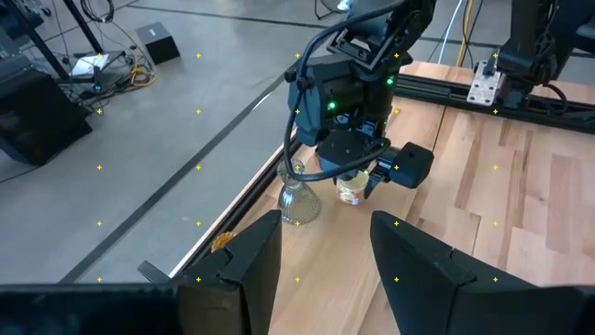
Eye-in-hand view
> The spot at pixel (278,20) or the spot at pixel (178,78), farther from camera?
The spot at pixel (278,20)
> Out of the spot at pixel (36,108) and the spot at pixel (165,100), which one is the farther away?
The spot at pixel (165,100)
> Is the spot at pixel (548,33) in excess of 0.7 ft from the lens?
Yes
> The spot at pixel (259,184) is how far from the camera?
1.9 ft
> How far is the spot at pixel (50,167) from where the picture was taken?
6.9 ft
